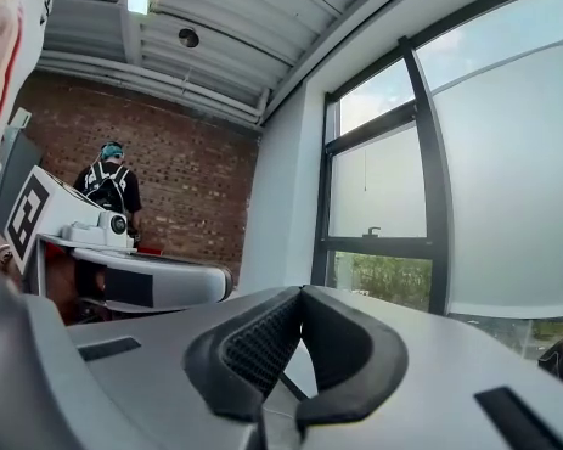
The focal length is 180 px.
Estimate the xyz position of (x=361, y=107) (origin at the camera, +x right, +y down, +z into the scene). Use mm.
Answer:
(679, -992, 1260)

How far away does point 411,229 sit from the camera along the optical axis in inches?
34.19

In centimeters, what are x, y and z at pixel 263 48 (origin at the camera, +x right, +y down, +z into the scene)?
(-23.9, -176.8, 133.9)

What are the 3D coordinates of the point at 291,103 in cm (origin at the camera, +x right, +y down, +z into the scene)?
(8.5, -132.6, 173.6)

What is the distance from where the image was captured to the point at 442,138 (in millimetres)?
719

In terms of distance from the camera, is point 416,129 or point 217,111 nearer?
point 416,129

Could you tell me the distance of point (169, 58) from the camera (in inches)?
55.42

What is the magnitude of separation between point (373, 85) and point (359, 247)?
1.345 meters

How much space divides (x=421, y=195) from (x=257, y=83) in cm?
221.6

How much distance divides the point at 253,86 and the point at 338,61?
3.982 ft

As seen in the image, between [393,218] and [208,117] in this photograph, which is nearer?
[393,218]

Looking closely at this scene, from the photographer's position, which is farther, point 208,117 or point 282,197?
point 208,117

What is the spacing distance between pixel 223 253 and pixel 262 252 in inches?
27.53

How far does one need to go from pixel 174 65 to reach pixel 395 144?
2512mm

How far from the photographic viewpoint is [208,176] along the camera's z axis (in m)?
2.134

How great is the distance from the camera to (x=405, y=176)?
3.000 ft

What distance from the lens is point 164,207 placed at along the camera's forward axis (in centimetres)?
190.2

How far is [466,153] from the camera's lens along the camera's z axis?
619 millimetres

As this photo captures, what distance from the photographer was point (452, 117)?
65.3 centimetres

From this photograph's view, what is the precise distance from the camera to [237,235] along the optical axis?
2.344 meters

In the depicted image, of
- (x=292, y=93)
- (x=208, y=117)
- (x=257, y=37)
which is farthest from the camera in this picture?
(x=208, y=117)

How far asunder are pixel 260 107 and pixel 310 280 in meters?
2.035

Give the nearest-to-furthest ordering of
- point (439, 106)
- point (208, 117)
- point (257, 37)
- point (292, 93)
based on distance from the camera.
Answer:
point (439, 106), point (257, 37), point (292, 93), point (208, 117)
